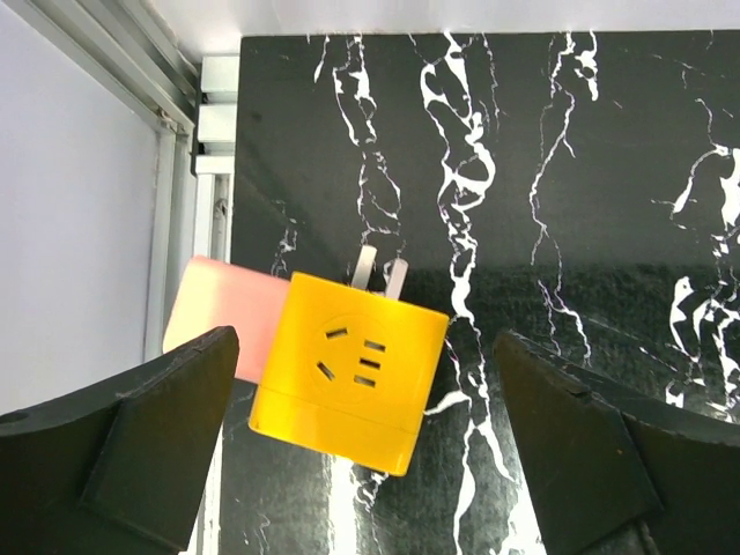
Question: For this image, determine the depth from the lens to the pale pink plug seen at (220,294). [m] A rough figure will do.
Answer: around 0.17 metres

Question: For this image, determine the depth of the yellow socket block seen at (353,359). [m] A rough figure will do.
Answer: around 0.16 metres

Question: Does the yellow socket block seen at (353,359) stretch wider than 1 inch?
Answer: yes

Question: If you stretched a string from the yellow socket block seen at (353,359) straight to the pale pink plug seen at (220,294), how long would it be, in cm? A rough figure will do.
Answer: around 6 centimetres

